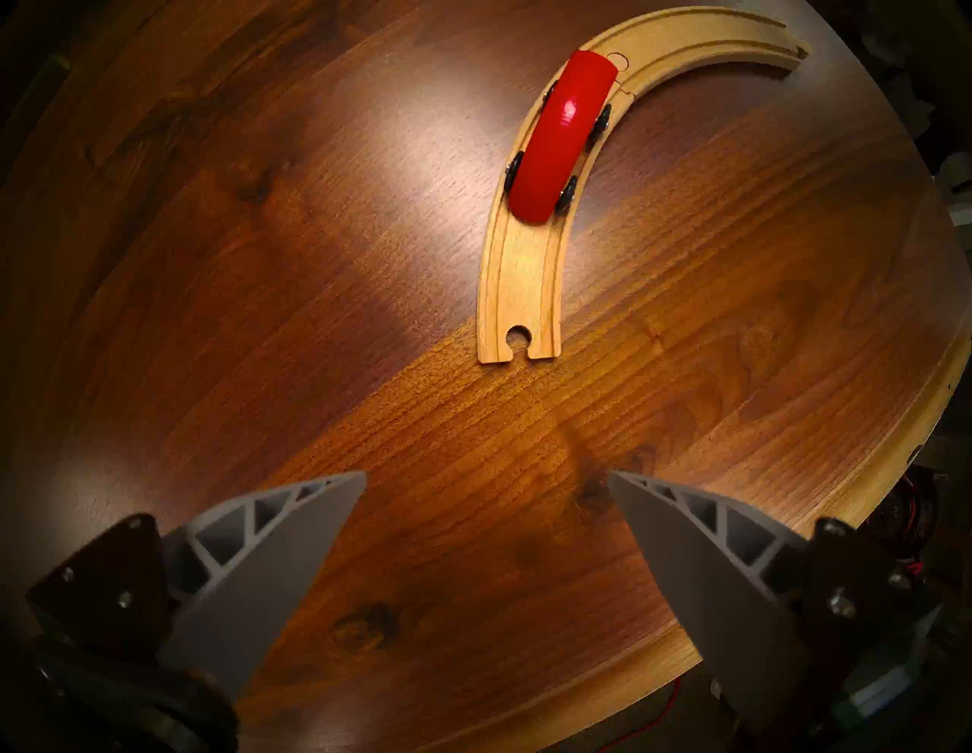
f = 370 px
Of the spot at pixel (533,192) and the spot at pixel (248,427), the spot at pixel (533,192) is higher.
